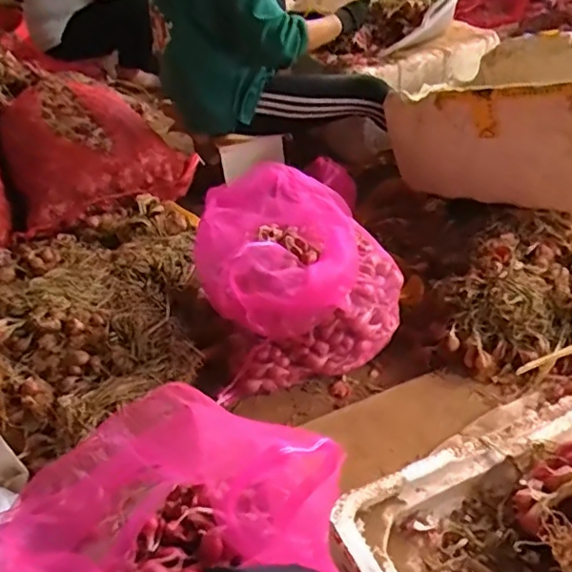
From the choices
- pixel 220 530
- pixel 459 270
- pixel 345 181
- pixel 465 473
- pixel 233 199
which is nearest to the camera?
pixel 465 473

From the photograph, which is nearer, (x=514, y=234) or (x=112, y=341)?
(x=112, y=341)

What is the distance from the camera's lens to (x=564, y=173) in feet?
4.09

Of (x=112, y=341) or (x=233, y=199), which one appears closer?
(x=112, y=341)

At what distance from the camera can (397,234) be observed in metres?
1.49

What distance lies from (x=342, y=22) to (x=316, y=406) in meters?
1.05

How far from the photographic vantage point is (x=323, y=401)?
1099 millimetres

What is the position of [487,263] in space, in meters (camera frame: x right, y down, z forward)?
(0.408, -0.045, 1.193)

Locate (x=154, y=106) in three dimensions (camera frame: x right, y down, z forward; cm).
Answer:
(-48.5, -66.5, 218.1)

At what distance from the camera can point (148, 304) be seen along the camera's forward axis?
1.17m

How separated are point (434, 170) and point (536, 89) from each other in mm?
400

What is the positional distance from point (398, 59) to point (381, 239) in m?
0.62

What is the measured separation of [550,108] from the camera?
1172 millimetres

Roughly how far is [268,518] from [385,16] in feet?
5.17

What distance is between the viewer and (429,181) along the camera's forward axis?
1.59 metres

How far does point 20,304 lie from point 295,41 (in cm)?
88.7

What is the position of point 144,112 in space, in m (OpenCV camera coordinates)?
(-0.496, -0.606, 2.063)

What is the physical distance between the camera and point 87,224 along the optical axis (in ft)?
4.50

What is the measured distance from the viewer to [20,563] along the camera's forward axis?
657 millimetres

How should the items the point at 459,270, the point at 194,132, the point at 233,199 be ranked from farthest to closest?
the point at 194,132 > the point at 459,270 > the point at 233,199

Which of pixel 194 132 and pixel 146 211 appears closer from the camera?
pixel 146 211

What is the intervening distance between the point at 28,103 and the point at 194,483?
150.5 centimetres

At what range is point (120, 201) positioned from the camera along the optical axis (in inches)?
55.44
